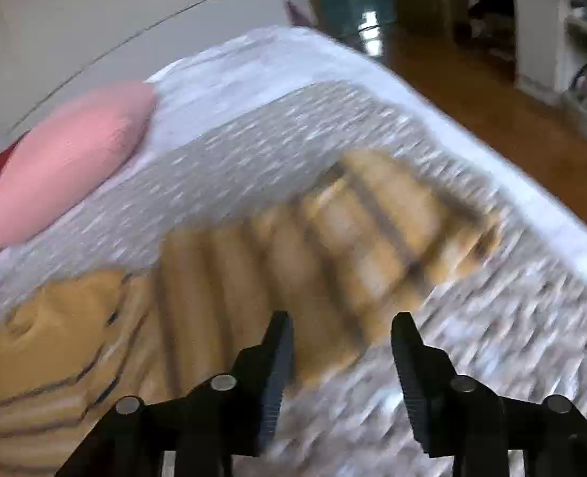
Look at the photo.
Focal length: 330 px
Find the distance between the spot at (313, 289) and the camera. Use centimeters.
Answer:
about 19.1cm
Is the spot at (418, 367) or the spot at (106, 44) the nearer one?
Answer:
the spot at (418, 367)
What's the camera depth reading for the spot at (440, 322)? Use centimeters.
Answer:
about 17.1cm
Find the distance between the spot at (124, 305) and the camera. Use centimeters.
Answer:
about 26.6cm
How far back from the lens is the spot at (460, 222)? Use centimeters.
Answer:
about 15.8cm
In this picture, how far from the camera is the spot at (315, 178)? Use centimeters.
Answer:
about 29.3cm
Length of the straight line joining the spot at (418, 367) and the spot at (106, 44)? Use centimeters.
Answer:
about 216.6cm
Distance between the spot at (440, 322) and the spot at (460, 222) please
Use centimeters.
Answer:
about 5.9cm
